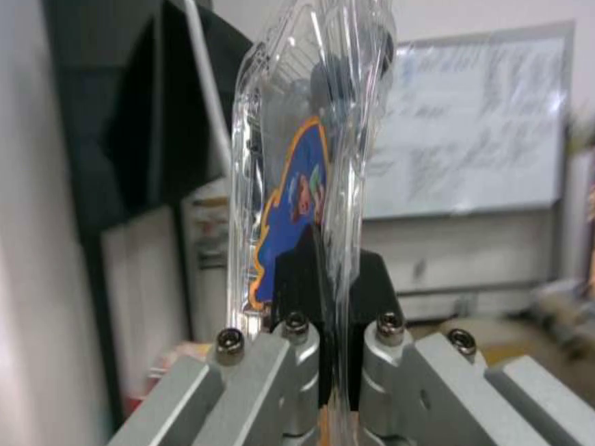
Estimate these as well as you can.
- Identify whichever of pixel 147,169 and pixel 195,27 lies farther from the camera.
- Probably pixel 195,27.
- Give me the range from the camera to pixel 577,60.
- Around 2.35 m.
- Tell me how far into the scene pixel 82,76 sits, measured from the camera.
- Around 0.63 m.
- depth of pixel 419,87
- 2.30 m.
- How far away from the viewer does pixel 534,140 sit?
- Roughly 2.38 m.
- Estimate the distance between the camera and pixel 455,178.
- Looks like 2.39 m.
- What's the as-the-crow-flies distance from pixel 534,140 to pixel 577,60?
- Looks like 0.50 m.
